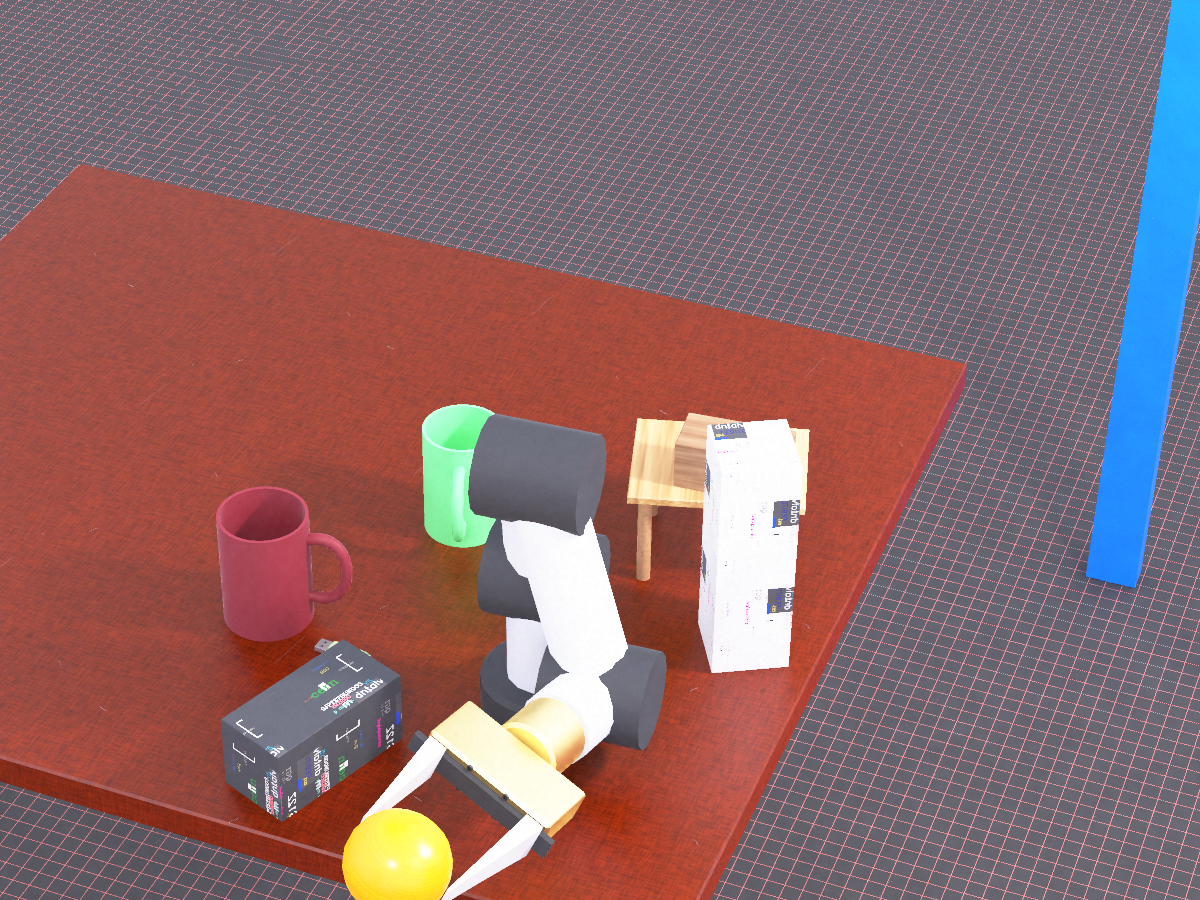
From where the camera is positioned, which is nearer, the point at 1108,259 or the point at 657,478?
the point at 657,478

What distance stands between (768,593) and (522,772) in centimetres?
31.1

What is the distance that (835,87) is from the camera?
4.671 metres

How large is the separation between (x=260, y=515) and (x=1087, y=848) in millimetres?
1270

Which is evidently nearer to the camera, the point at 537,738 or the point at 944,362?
the point at 537,738

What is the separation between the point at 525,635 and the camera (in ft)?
7.427

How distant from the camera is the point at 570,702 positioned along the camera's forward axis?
2173 millimetres

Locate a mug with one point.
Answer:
(271, 564)

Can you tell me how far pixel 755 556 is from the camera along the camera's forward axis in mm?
2303

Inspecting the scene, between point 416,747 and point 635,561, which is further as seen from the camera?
point 635,561

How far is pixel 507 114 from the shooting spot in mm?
4584

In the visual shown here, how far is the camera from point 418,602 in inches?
96.03

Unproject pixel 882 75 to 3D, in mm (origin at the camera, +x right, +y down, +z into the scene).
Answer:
(463, -613, 4705)

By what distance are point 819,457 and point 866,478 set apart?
2.00 inches

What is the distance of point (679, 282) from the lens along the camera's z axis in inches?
165.37

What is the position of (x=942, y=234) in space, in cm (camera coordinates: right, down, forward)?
(51.5, -32.4, 431.7)

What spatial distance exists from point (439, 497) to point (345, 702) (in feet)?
0.961

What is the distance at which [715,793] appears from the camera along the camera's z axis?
88.85 inches
